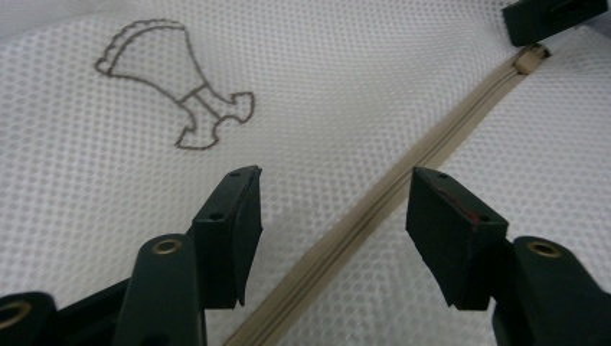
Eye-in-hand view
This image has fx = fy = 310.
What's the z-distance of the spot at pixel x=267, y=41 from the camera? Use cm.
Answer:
19.4 cm
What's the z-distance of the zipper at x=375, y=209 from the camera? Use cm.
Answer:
13.9 cm
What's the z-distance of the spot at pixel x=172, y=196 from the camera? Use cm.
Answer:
14.1 cm
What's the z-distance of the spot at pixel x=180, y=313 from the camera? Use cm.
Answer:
5.0 cm
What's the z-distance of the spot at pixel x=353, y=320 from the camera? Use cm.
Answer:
12.7 cm
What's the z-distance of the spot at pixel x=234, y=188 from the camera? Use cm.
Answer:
8.7 cm
